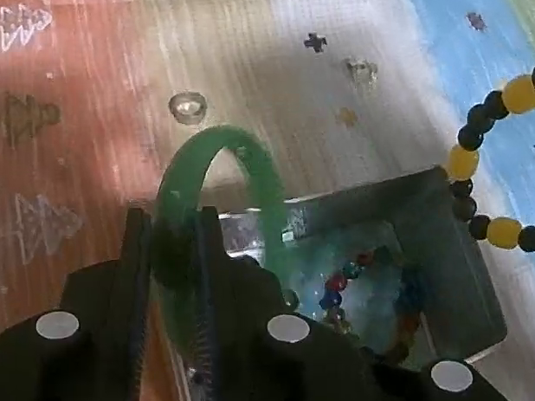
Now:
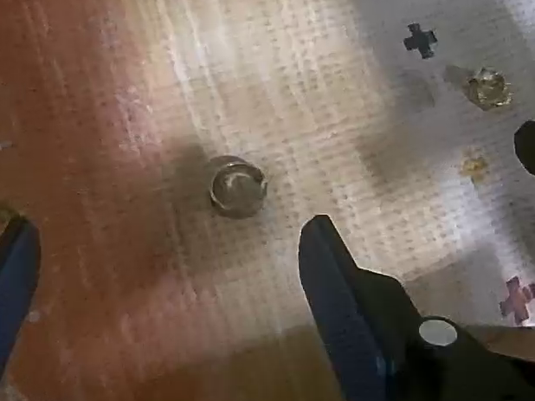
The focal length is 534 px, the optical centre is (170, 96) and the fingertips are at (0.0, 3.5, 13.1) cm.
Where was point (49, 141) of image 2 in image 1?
[81, 75]
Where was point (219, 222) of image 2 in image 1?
[176, 124]
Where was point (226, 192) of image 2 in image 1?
[183, 110]
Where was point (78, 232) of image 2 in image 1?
[93, 123]
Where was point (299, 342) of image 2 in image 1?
[224, 195]
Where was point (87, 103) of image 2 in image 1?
[105, 58]
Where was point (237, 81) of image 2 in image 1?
[195, 54]
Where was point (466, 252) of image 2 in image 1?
[338, 165]
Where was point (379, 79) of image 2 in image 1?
[285, 61]
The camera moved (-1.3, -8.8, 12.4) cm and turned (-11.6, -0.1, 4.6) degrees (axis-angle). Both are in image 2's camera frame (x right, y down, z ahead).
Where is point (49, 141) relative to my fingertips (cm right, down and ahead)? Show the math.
Same point in image 1: (81, 75)
Lens distortion: small
Without the rotation = (81, 75) rotated by (11.6, 0.1, -4.6) degrees = (74, -28)
Parallax in y = -28 - 141 = -169 px
Pixels from centre = -28 - 96 = -124 px
Depth = (focal length × move down - pixels from centre × move ahead) / parallax = (534 × (-8.8) - (-124) × 12.4) / (-169) = (-4699.2 - (-1537.6)) / (-169) = -3161.6 / (-169) = 18.7 cm
Right of the camera = (x - centre x) × depth / focal length = (49 - 170) × 18.7 / 534 = -4.2 cm
Down from the camera = (y - centre y) × depth / focal length = (141 - 96) × 18.7 / 534 = 1.6 cm
Offset = (right, down, depth) - fingertips = (-4.2, 1.6, 18.7) - (0.0, 3.5, 13.1) = (-4.2, -1.9, 5.6) cm
Between the fingers? no
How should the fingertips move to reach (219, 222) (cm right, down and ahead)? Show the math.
Same point in image 1: (176, 124)
Lens distortion: small
Without the rotation = (176, 124) rotated by (11.6, 0.1, -4.6) degrees = (175, 15)
Parallax in y = 15 - 222 = -207 px
Pixels from centre = 15 - 96 = -81 px
Depth = (focal length × move down - pixels from centre × move ahead) / parallax = (534 × (-8.8) - (-81) × 12.4) / (-207) = (-4699.2 - (-1004.4)) / (-207) = -3694.8 / (-207) = 17.8 cm
Right of the camera = (x - centre x) × depth / focal length = (219 - 170) × 17.8 / 534 = 1.6 cm
Down from the camera = (y - centre y) × depth / focal length = (222 - 96) × 17.8 / 534 = 4.2 cm
Offset = (right, down, depth) - fingertips = (1.6, 4.2, 17.8) - (0.0, 3.5, 13.1) = (1.6, 0.7, 4.7) cm
Between the fingers? no
